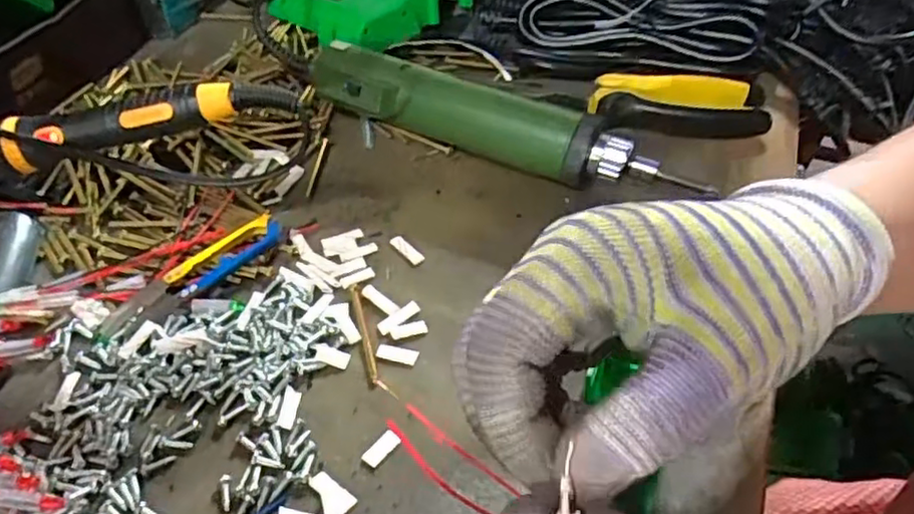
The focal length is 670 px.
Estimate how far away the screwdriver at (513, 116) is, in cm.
40.4
